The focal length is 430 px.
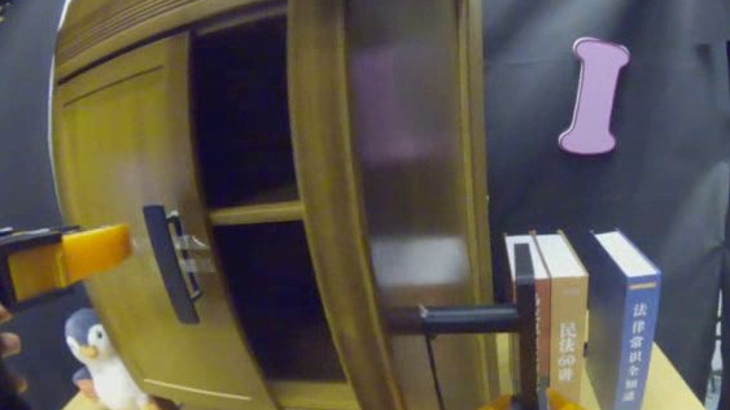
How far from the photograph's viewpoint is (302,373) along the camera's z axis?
0.512 m

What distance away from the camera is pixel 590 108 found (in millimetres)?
735

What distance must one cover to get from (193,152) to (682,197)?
36.29 inches

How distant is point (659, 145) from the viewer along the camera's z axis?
716 mm

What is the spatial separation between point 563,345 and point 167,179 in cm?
44.2

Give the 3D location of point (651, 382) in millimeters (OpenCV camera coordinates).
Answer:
(370, 280, 415)

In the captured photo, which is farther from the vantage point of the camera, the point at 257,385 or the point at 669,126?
the point at 669,126

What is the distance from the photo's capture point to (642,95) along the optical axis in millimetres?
703

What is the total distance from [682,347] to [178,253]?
1083mm

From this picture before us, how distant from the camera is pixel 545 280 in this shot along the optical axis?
1.161 feet

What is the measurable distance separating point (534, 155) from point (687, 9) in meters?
0.533

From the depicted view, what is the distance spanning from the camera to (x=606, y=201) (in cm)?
78.5

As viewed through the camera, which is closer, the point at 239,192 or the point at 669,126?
the point at 239,192

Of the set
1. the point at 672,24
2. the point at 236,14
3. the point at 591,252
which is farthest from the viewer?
the point at 672,24

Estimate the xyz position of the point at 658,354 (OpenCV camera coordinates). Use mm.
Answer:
(422, 260, 467)

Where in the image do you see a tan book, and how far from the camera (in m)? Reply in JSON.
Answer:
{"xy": [567, 309], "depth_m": 0.352}

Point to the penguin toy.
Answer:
(105,367)

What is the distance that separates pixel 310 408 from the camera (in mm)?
445

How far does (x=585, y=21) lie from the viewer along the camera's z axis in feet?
2.272
